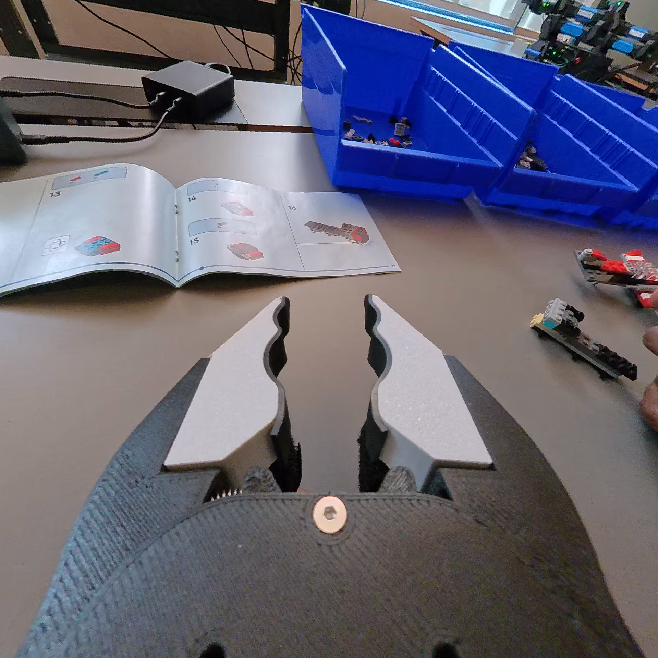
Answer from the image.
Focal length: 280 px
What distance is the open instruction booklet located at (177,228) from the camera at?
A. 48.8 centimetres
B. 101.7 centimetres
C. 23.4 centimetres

C.

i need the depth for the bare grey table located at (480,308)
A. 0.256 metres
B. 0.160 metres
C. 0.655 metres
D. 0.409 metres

A.

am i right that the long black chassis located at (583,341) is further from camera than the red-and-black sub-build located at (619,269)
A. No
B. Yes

A.

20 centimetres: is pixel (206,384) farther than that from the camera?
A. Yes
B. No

B.

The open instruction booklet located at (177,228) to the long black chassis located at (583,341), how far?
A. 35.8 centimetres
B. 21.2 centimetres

A.

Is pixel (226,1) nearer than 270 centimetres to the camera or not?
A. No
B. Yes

B.

